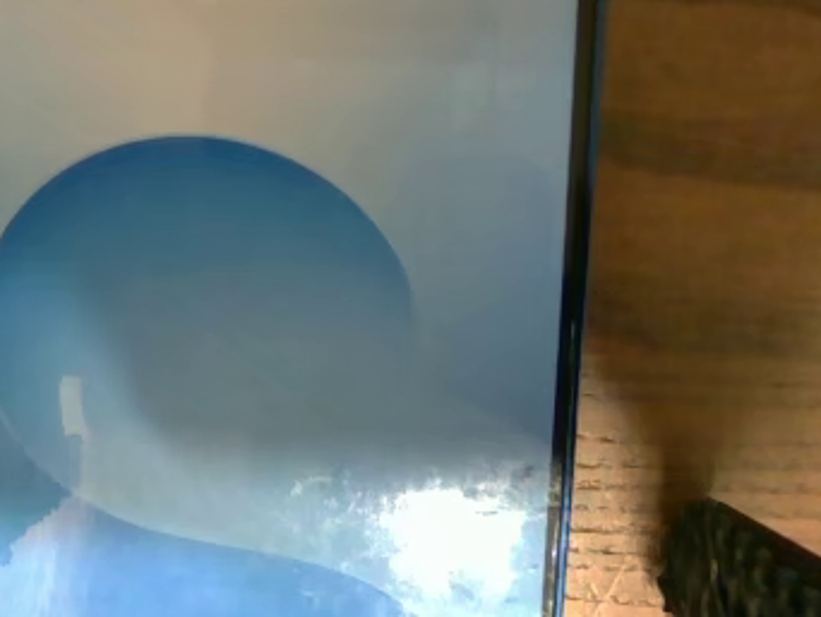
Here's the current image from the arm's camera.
With respect to the gripper tips, the lateral displacement of the phone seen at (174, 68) is 1cm left.
The range from the camera to the phone is 7cm.
